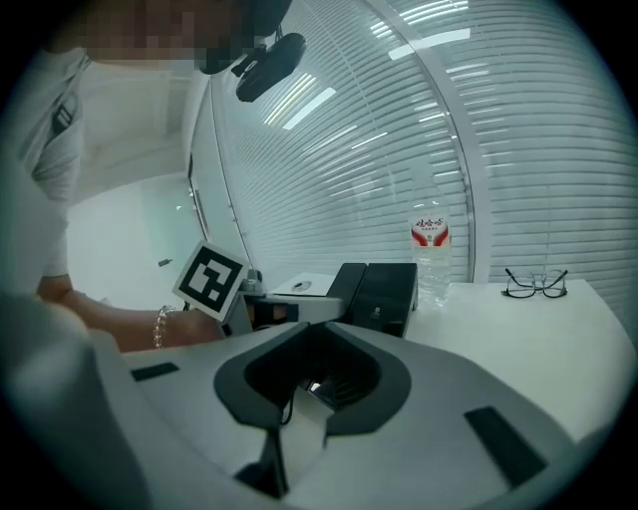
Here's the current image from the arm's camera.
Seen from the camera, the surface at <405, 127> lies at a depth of 9.4 in.
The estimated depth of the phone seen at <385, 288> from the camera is 7.1 in.
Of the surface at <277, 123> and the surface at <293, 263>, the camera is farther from the surface at <293, 263>.
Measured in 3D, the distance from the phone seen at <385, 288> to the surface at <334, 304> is 2.7 in.
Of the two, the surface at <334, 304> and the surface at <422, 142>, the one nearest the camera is the surface at <334, 304>.
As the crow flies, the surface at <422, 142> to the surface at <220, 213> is 51.4 in.
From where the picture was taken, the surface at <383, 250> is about 14.9 in away.
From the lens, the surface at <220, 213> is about 41.9 in away.
